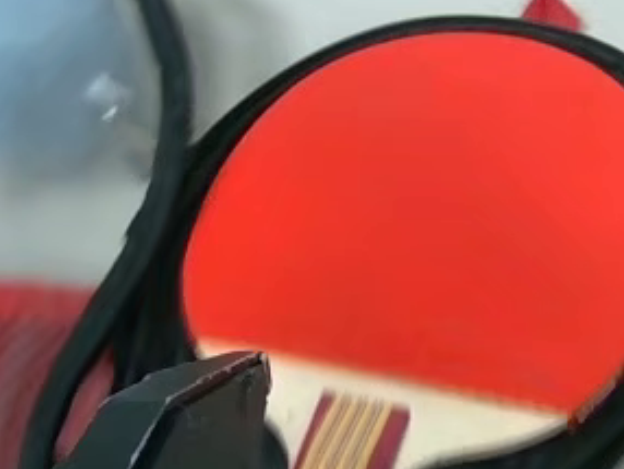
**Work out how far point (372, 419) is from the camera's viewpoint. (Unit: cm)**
Approx. 22.7 cm.

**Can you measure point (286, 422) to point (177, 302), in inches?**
Approx. 2.2 in.

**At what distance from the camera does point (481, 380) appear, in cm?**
Approx. 22.7 cm.

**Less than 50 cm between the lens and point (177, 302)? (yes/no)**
Yes.

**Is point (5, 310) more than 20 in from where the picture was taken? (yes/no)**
No.

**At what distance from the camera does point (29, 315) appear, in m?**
Approx. 0.274 m.

